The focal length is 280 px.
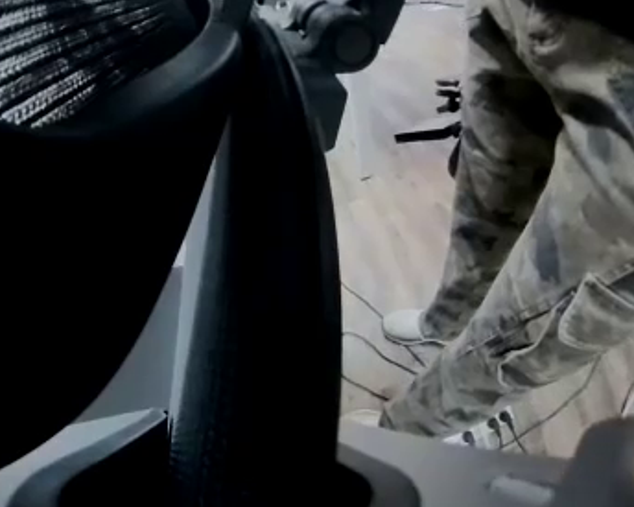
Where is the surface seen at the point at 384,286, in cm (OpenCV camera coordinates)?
(24.5, 11.6, 105.0)

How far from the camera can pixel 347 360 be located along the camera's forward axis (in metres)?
0.920

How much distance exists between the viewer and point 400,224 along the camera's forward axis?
1.184m

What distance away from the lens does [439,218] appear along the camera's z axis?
1.175 meters

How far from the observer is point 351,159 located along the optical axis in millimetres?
1423

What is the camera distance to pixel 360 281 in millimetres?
1071

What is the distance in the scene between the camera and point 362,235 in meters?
1.176

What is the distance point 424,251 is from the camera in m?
1.105

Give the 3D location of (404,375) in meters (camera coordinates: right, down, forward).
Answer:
(0.295, 0.374, 0.879)

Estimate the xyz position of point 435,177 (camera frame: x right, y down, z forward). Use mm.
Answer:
(539, -332, 1287)

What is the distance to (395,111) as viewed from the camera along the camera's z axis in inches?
61.85

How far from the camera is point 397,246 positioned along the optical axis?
3.706 ft
